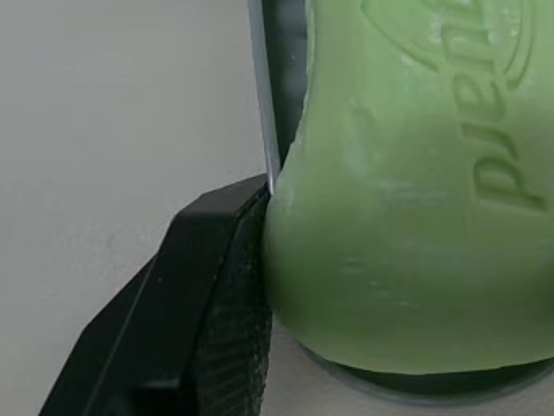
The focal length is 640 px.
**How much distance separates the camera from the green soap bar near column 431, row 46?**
0.076 m, roughly.

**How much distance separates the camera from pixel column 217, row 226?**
0.078 m, roughly.

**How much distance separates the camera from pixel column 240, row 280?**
0.078 m, roughly.

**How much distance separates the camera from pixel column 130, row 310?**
0.069 m, roughly.

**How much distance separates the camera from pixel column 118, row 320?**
0.069 m, roughly.

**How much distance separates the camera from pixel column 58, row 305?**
0.106 m, roughly.

